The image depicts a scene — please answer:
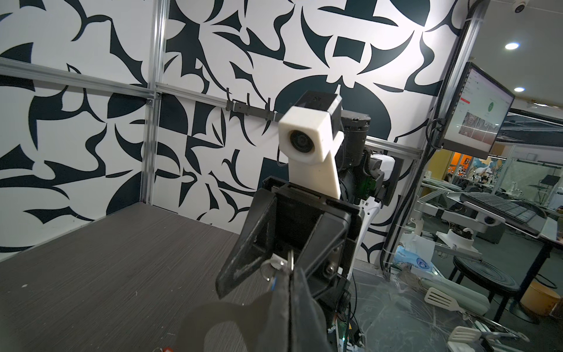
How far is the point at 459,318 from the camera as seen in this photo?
0.614m

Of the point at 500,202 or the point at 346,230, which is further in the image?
the point at 500,202

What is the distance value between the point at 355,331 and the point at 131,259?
2.039ft

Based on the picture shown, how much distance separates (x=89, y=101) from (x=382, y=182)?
2.662 ft

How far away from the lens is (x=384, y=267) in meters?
0.747

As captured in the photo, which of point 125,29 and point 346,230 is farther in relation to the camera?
point 125,29

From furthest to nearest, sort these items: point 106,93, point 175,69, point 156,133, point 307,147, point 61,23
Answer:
point 156,133
point 175,69
point 106,93
point 61,23
point 307,147

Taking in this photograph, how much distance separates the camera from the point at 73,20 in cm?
50.2

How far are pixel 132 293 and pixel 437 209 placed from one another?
912 mm

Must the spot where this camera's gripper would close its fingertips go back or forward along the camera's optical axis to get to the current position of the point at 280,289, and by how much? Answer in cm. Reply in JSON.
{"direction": "back", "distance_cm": 1.9}

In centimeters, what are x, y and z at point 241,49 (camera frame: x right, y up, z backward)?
(-17.3, 40.4, -71.3)

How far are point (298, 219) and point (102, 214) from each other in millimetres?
864

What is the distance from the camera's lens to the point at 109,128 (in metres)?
0.656

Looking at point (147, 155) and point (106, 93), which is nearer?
point (106, 93)

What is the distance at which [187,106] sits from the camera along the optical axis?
2.559ft

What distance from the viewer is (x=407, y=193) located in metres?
0.699

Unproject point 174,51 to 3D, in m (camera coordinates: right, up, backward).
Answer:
(-0.436, 0.417, -0.747)

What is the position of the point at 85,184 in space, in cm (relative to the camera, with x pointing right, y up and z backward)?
(-64.8, -4.7, -62.3)

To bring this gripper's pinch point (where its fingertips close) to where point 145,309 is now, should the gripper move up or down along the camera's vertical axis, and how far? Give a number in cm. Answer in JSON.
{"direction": "down", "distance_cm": 23.8}

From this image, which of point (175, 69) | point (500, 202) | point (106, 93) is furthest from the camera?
point (175, 69)

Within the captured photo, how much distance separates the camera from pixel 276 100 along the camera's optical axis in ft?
2.380

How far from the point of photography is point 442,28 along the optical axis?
2.040 feet

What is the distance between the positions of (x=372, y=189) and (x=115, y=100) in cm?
82.9

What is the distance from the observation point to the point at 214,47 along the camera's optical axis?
0.725m

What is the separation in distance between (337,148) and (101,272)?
25.81 inches

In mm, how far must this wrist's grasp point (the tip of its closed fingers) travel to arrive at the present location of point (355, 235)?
90

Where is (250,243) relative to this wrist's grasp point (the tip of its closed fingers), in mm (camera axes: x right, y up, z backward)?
(-28, -1, -51)
